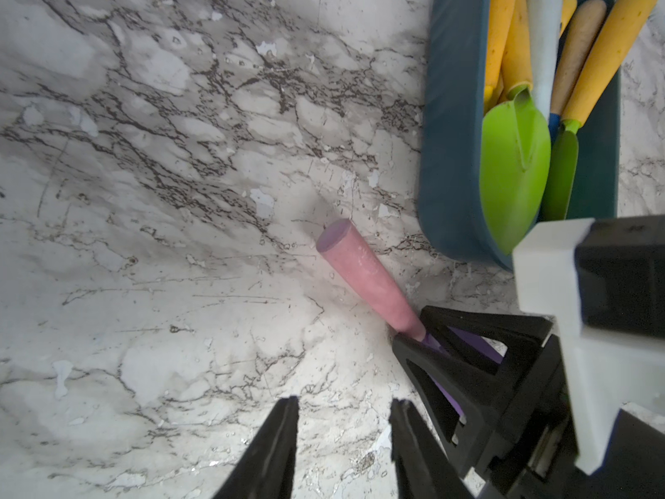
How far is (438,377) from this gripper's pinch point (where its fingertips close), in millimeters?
77

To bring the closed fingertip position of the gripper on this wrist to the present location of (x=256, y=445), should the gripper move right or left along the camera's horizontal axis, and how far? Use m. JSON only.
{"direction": "left", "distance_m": 0.023}

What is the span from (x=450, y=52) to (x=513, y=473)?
227 mm

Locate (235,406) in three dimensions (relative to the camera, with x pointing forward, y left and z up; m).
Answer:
(0.162, 0.056, -0.085)

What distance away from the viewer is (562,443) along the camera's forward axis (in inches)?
4.20

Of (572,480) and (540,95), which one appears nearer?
(572,480)

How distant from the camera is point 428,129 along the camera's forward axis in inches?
8.13

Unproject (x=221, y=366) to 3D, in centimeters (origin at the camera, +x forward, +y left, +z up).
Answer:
(16.0, 6.3, -6.2)

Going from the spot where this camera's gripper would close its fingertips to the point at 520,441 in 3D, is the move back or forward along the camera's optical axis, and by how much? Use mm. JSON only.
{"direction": "forward", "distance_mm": 19}

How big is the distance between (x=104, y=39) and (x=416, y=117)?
0.196 metres

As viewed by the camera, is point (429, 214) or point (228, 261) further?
point (429, 214)

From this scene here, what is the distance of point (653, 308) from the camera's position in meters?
0.076

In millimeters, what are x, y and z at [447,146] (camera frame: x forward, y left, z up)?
(180, -75, 62)

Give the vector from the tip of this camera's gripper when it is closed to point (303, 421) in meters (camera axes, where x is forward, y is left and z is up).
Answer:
(0.083, 0.022, -0.051)

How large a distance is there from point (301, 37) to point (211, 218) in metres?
0.125

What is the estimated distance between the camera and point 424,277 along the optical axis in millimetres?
219

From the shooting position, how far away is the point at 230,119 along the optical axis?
0.167 m

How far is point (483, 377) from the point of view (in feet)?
0.438

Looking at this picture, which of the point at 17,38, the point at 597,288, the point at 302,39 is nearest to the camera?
the point at 597,288

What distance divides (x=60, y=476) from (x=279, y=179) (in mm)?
173

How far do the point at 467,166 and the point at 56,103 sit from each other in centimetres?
20.9

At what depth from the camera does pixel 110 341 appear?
141 mm

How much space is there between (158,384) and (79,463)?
0.043m

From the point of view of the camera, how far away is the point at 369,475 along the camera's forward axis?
19.4cm

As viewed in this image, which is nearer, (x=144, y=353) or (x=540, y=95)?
(x=144, y=353)

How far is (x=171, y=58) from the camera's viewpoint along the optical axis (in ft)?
0.512

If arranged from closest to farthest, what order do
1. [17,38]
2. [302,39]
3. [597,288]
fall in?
[597,288] → [17,38] → [302,39]
